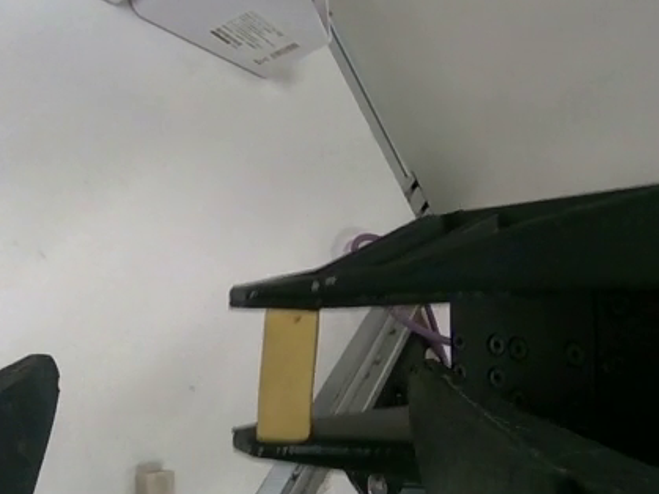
[request] If I wanted my jaws lined up with the beige eraser at (154, 485), how far would I slide sideways?
[A] right 5.2 centimeters
[B] left 5.2 centimeters
[reply] [B] left 5.2 centimeters
[request] Robot self-check: advance 3 centimeters in gripper direction; still short of the beige eraser at (154, 485)?
[A] Yes
[B] No
[reply] [A] Yes
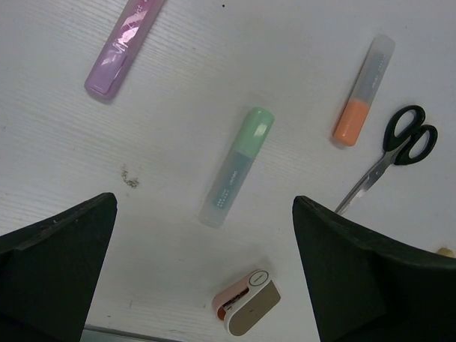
[request] If I wanted my jaws lined up with the orange marker at (350, 126), how far would I slide sideways?
[A] left 14.1 centimeters
[B] right 14.1 centimeters
[reply] [B] right 14.1 centimeters
[request] Robot self-check: advance 8 centimeters in gripper direction; still short of the pale-green marker at (258, 121)?
[A] No
[B] Yes
[reply] [B] Yes
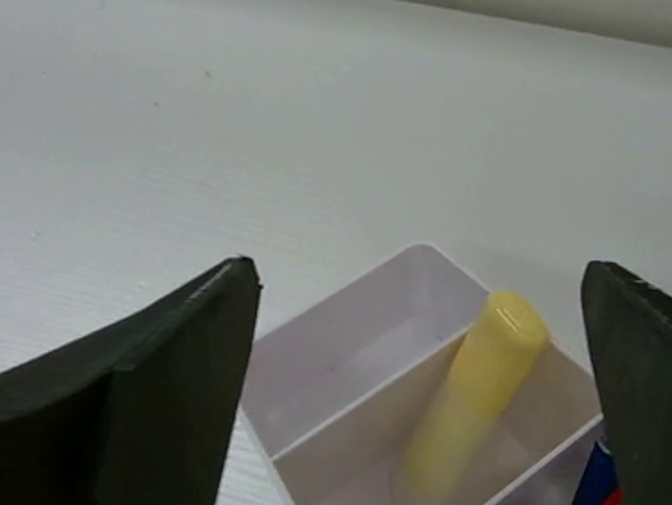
[request] If I wanted my jaws lined up with the yellow marker at (500, 349), how far would I slide sideways?
[A] right 2.6 centimeters
[B] left 2.6 centimeters
[reply] [A] right 2.6 centimeters
[request] Robot self-check: advance 1 centimeter in gripper direction; still short of the yellow marker at (500, 349)?
[A] No
[B] Yes
[reply] [B] Yes
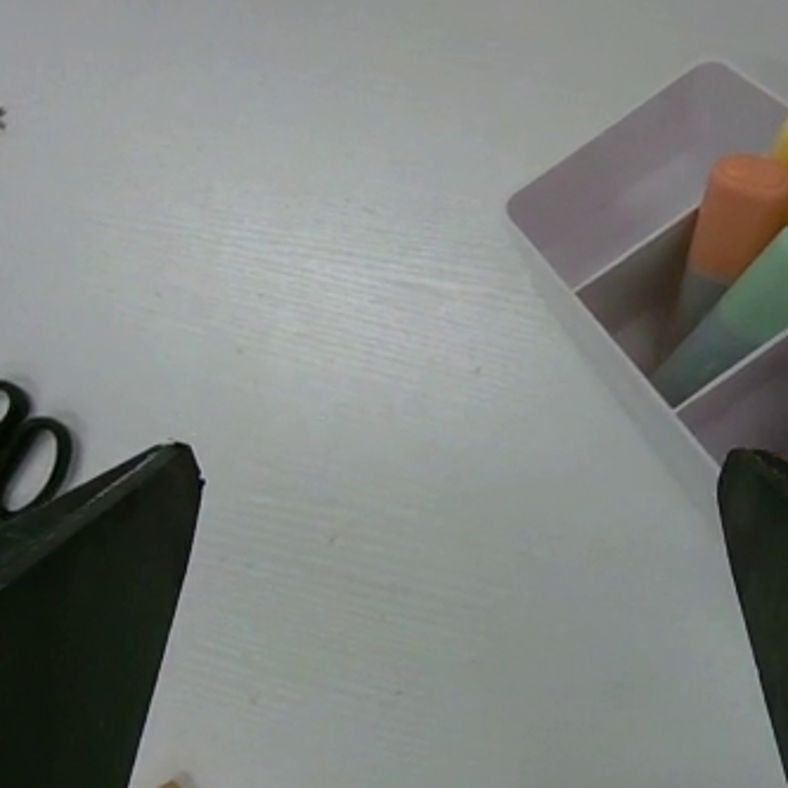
[request] If I wanted my jaws lined up with the black-handled scissors at (17, 434), how far would I slide sideways?
[A] left 19.1 centimeters
[B] right 19.1 centimeters
[reply] [A] left 19.1 centimeters
[request] Robot self-check: advance 8 centimeters in gripper direction; still short of the black-handled scissors at (17, 434)?
[A] No
[B] Yes
[reply] [B] Yes
